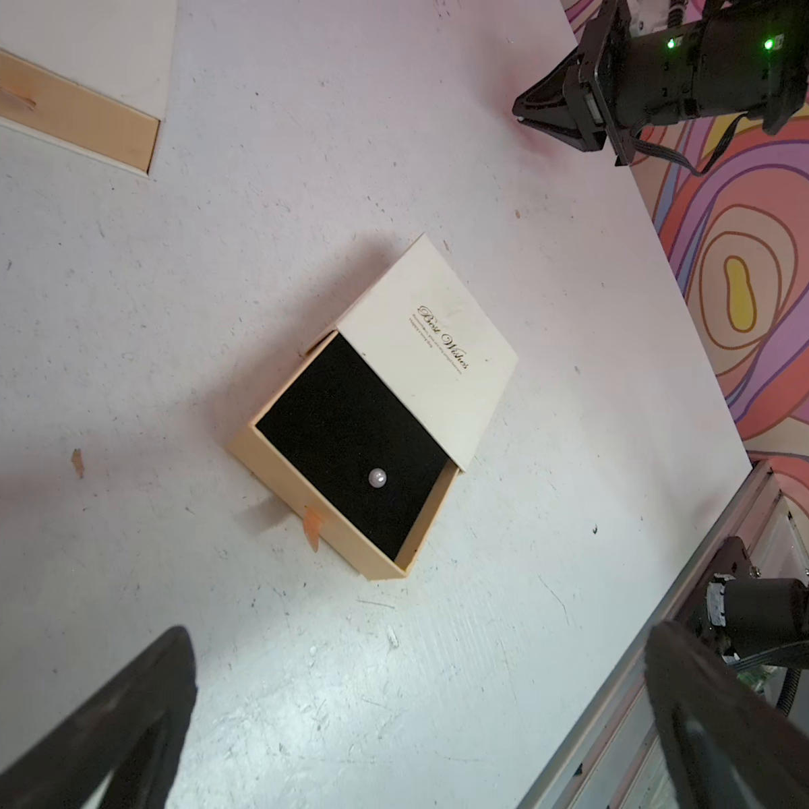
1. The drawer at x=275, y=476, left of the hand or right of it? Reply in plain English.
Left.
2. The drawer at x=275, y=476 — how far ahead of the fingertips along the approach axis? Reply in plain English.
About 8.9 centimetres.
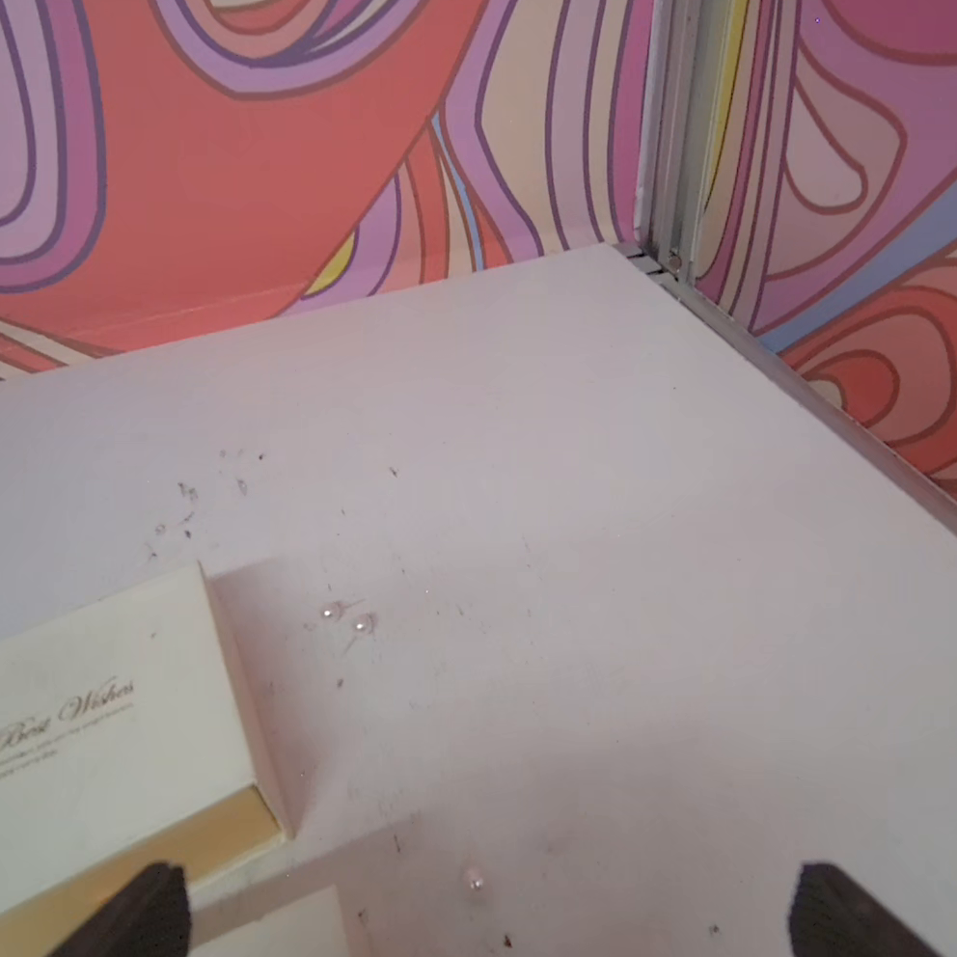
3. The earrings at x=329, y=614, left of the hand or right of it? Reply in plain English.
Left.
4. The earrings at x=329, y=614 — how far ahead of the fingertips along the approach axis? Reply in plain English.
About 15.3 centimetres.
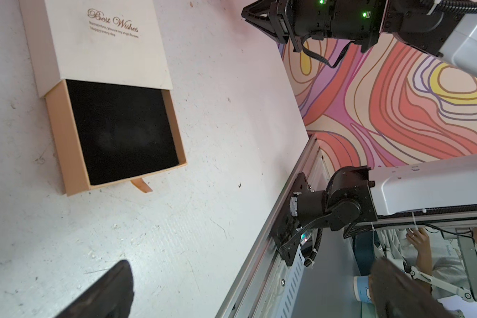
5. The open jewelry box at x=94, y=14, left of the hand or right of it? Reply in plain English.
Left.
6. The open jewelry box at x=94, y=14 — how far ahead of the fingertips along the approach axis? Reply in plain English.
About 13.5 centimetres.
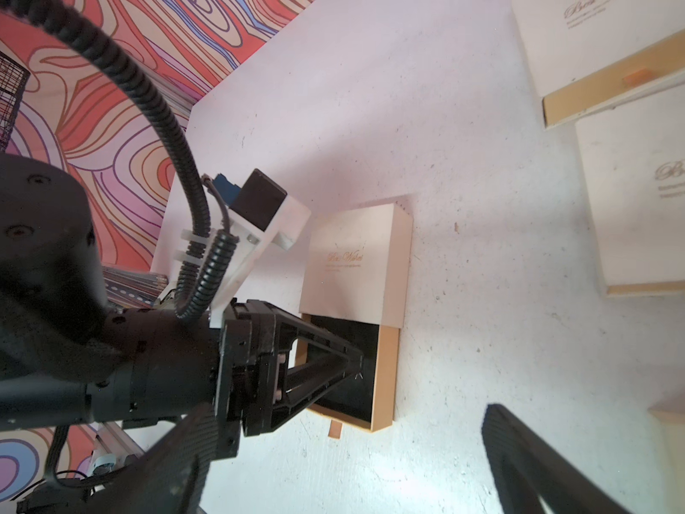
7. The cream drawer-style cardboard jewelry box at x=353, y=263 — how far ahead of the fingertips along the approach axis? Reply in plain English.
About 16.3 centimetres.
